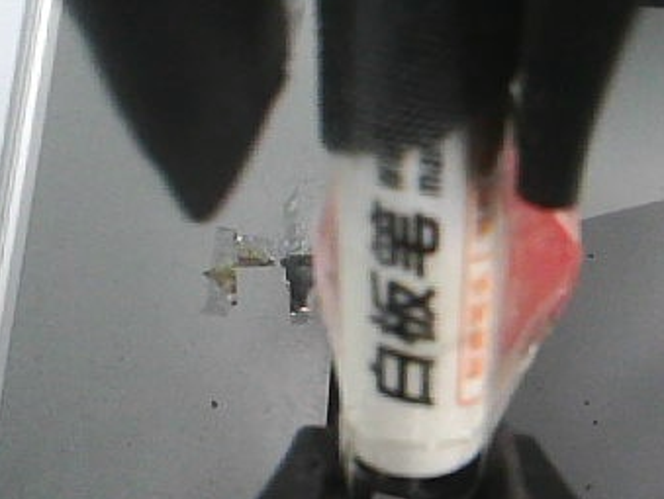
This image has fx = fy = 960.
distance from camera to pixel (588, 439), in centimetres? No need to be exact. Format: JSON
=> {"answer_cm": 65}
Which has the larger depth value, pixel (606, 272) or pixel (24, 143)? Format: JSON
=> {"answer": "pixel (606, 272)"}
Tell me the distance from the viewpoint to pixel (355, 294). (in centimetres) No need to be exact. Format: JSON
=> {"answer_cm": 10}
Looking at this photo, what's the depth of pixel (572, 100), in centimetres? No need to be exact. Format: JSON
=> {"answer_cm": 7}
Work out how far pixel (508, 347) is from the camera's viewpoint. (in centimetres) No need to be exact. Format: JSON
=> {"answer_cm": 11}
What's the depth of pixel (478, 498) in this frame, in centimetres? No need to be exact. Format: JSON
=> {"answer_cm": 11}
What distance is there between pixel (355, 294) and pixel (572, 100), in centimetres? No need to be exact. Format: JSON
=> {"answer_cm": 3}
